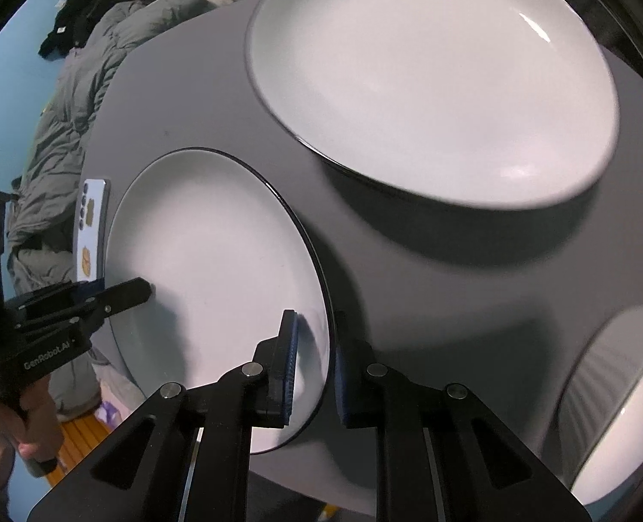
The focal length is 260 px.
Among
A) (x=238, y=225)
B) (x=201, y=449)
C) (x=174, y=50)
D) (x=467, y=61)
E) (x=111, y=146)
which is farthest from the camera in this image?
(x=111, y=146)

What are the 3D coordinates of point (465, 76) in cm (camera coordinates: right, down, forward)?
(6.3, -7.8, 8.0)

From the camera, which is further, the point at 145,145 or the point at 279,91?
the point at 145,145

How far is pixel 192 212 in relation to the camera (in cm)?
14.1

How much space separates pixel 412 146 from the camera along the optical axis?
0.089m

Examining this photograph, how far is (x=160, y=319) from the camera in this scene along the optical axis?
157 millimetres

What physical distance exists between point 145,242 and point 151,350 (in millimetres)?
79

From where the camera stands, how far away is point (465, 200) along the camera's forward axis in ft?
0.205

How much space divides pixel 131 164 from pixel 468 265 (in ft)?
0.812

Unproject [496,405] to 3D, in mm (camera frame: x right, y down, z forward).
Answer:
(90, 74, 97)

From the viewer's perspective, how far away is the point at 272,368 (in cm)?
8.0

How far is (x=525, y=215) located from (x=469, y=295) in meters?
0.045

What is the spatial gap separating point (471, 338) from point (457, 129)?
0.089 meters

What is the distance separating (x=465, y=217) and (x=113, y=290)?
198 millimetres

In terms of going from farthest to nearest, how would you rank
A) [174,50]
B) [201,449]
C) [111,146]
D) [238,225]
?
[111,146] → [174,50] → [238,225] → [201,449]

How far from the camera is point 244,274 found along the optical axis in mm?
133

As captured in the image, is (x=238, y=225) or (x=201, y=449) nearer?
(x=201, y=449)

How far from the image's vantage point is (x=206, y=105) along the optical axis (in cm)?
14.1

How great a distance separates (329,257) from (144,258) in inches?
5.26

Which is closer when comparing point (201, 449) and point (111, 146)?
point (201, 449)

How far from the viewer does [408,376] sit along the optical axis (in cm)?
11.1

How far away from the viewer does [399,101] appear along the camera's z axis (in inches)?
3.61

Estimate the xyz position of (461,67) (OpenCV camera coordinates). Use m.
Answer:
(0.063, -0.084, 0.080)
